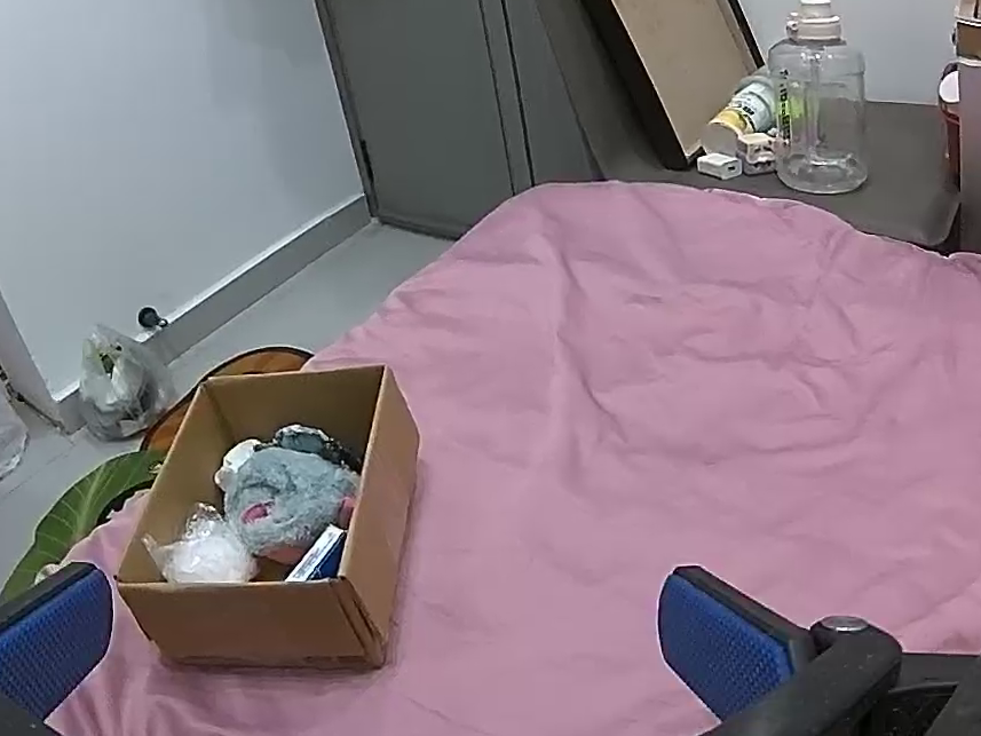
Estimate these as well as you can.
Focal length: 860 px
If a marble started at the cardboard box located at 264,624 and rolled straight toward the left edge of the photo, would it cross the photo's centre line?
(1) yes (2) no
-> 2
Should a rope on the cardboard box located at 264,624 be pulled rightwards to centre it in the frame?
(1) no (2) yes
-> 2
